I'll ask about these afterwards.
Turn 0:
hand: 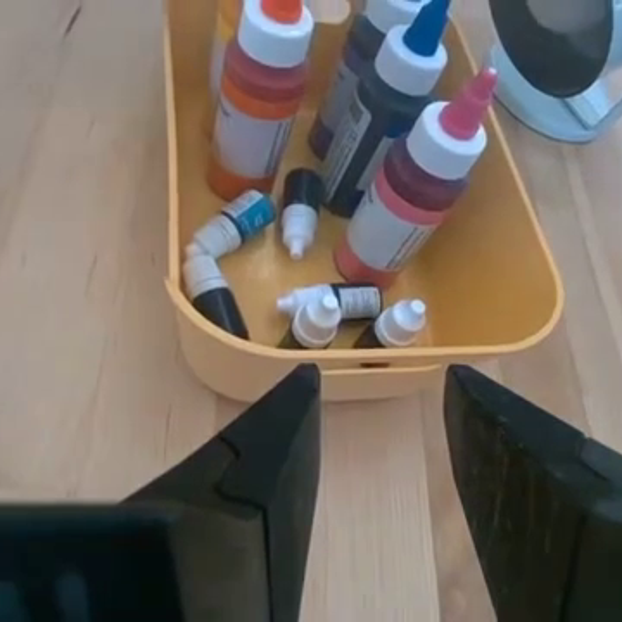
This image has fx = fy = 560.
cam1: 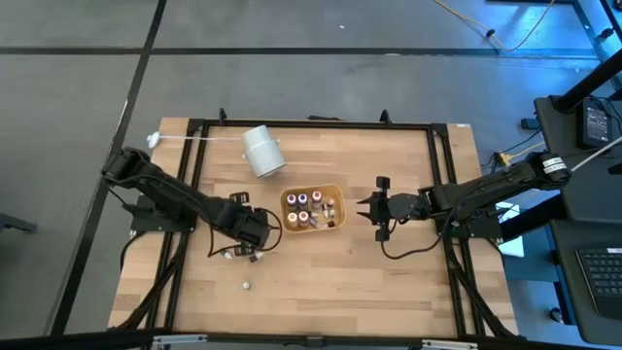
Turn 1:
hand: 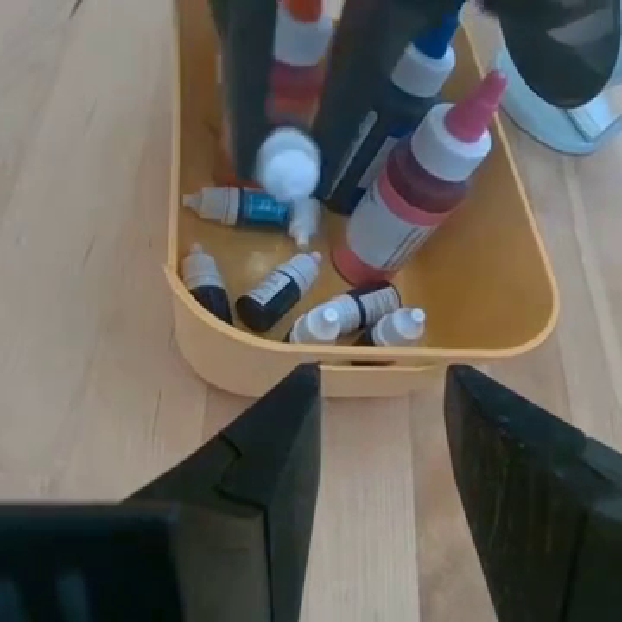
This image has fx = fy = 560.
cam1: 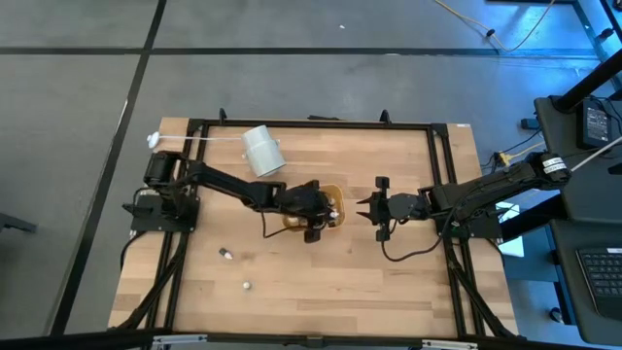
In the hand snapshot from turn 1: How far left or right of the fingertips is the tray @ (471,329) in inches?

Close to 2.1 inches right.

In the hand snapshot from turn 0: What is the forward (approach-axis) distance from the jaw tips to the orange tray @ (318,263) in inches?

7.0 inches forward.

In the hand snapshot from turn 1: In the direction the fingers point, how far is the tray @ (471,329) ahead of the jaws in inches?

The tray @ (471,329) is 5.5 inches ahead.

